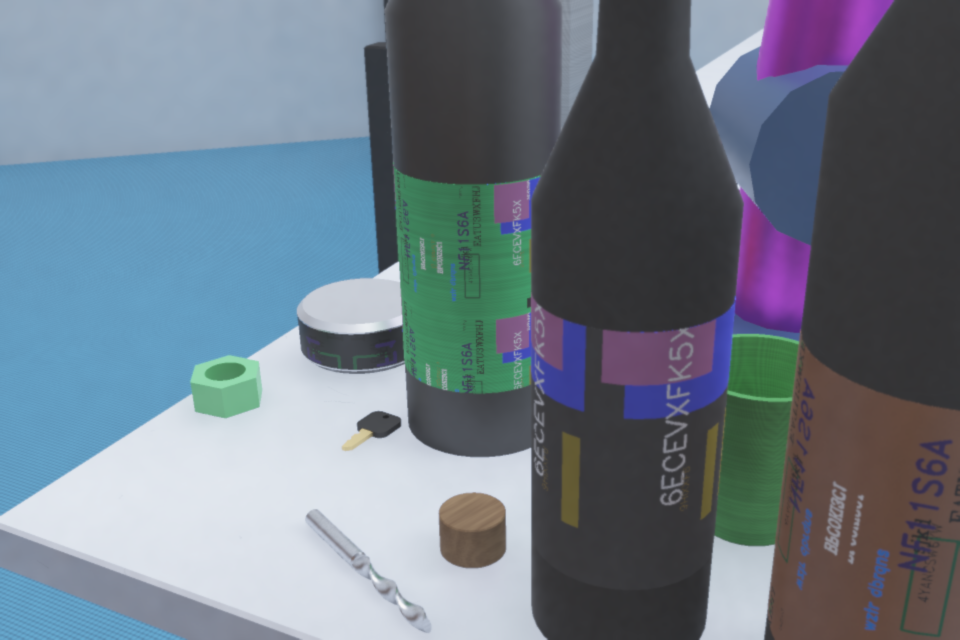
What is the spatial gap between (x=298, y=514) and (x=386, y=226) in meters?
1.467

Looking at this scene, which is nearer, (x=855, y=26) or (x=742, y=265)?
(x=855, y=26)

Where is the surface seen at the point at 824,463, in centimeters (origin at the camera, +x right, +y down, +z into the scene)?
(10.9, 4.5, 32.2)

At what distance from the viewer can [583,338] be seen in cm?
35.8

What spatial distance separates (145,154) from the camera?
382.3 cm

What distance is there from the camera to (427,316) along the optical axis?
536 millimetres

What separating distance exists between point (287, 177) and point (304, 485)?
10.085 ft

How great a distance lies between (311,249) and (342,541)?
2.420 metres

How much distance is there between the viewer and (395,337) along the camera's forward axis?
648 millimetres

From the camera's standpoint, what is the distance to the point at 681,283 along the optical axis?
1.130 feet

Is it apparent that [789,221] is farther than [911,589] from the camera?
Yes

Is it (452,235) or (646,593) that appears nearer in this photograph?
(646,593)

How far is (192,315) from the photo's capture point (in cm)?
244.6

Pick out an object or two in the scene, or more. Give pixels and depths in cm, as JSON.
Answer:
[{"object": "cylinder", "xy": [472, 530], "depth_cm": 46.4}]

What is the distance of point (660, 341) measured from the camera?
35.2cm

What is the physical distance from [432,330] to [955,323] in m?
0.302

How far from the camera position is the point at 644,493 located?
1.238 ft

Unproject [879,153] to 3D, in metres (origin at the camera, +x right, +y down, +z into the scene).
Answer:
(0.108, -0.045, 0.277)
